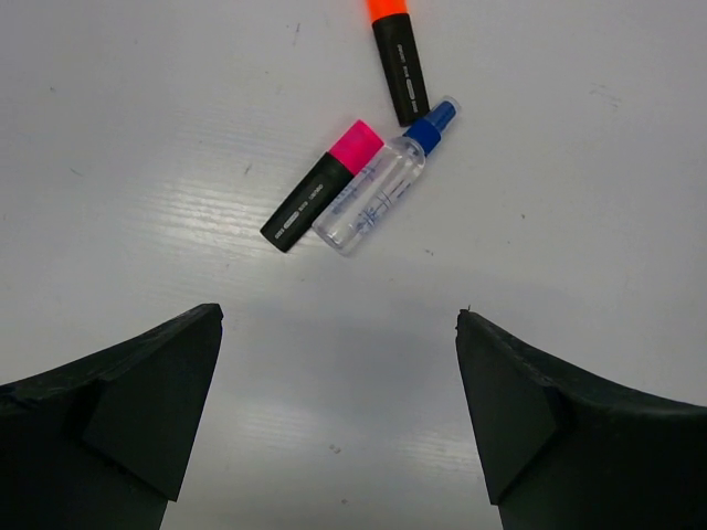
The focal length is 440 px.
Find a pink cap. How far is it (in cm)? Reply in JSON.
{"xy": [359, 144], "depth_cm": 29.5}
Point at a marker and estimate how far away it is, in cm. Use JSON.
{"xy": [391, 21], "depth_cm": 29.5}
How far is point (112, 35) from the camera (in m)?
0.293
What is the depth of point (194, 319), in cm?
12.7
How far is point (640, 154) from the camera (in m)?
0.333
